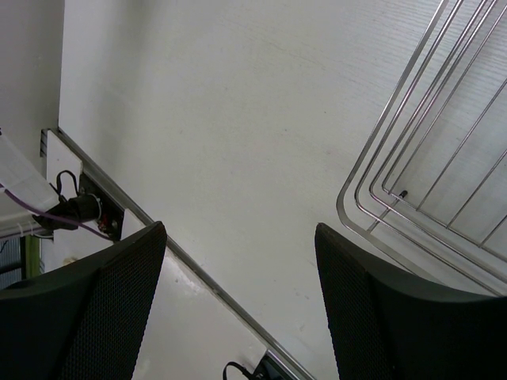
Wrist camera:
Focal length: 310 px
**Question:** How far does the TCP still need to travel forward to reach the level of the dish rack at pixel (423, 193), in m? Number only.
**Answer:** 0.122

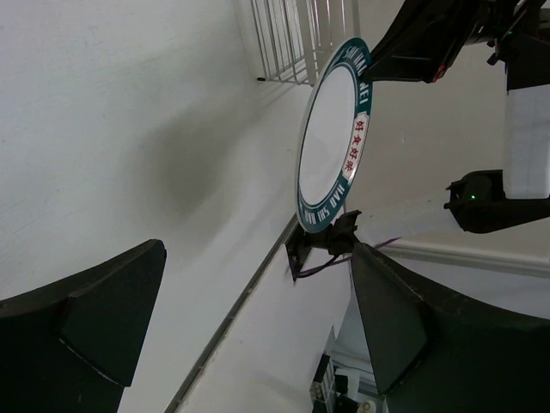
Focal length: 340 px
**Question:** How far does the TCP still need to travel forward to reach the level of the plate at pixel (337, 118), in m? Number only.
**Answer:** 0.208

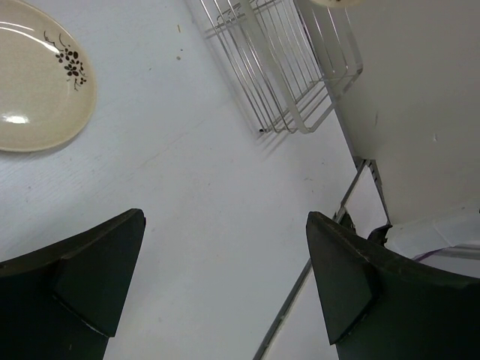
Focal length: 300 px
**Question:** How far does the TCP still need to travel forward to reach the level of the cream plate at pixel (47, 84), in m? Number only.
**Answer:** 0.201

